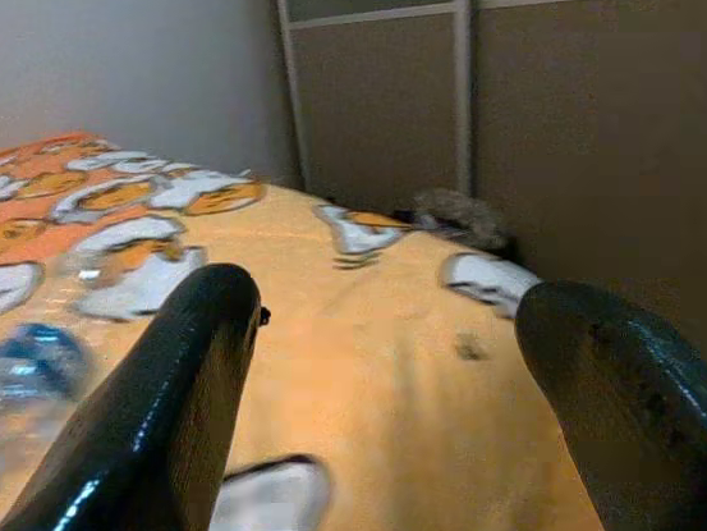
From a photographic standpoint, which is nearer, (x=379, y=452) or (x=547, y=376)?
(x=547, y=376)

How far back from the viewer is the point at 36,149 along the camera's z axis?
116.9cm

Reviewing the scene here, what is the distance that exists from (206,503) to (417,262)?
0.419 m

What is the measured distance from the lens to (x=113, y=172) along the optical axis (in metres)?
0.896

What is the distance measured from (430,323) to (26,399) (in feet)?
0.949

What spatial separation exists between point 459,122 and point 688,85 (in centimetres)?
47.4

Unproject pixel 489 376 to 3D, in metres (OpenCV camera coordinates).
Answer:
(0.106, 0.087, 0.403)

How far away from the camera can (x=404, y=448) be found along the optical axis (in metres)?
0.341

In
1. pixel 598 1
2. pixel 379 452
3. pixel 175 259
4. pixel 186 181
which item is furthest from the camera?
pixel 598 1

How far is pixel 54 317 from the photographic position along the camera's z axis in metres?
0.452

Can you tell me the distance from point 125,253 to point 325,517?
1.236 ft

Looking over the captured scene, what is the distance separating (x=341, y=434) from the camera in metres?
0.329

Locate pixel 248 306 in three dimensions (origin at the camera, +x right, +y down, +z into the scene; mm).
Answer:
(-19, 7, 94)

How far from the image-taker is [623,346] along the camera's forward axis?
0.234 feet

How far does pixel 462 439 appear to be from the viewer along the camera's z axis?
14.74 inches

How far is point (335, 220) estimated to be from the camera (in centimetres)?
58.7

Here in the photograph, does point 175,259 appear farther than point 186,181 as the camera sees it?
No

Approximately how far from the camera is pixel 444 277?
46.7 centimetres

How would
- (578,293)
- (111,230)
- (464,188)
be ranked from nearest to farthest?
(578,293), (111,230), (464,188)

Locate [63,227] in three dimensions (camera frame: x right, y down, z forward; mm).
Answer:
(-380, -50, 670)

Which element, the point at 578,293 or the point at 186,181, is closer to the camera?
the point at 578,293

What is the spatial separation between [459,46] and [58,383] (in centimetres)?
108.2

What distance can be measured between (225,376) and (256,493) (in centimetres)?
24.7
